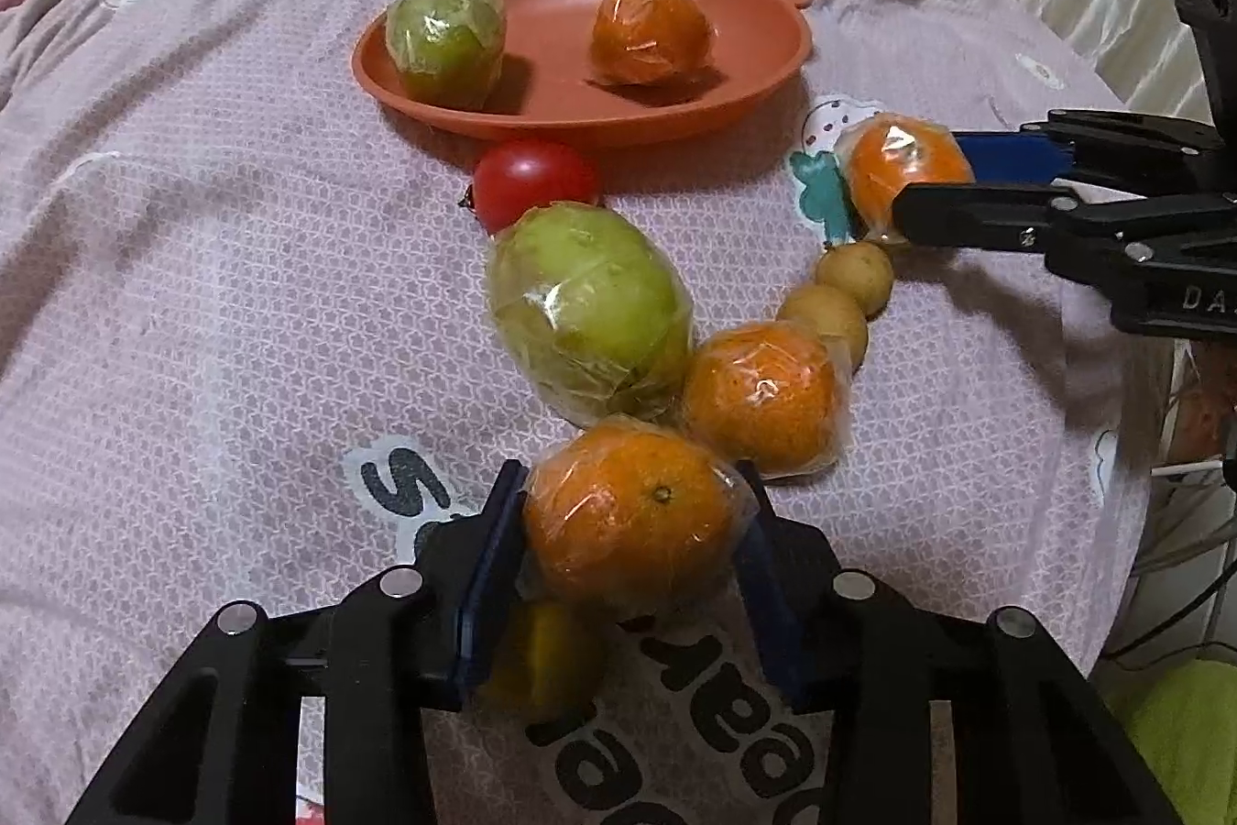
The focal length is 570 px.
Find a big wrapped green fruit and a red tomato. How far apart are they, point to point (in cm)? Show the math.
Big wrapped green fruit: at (589, 317), depth ≈ 10.8 cm
Red tomato: at (534, 184), depth ≈ 13.5 cm
Difference in the image plane ≈ 3.8 cm
Depth difference = 13.5 − 10.8 = 2.7 cm
Total distance = √(difference in the image plane² + depth difference²) = √(3.8² + 2.7²) = 4.7 cm
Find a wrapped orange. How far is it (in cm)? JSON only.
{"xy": [651, 30], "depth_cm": 15.0}
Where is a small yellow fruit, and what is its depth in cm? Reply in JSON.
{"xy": [548, 661], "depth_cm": 9.0}
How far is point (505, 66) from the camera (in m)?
0.18
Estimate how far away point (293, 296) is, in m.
0.13
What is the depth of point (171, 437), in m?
0.10
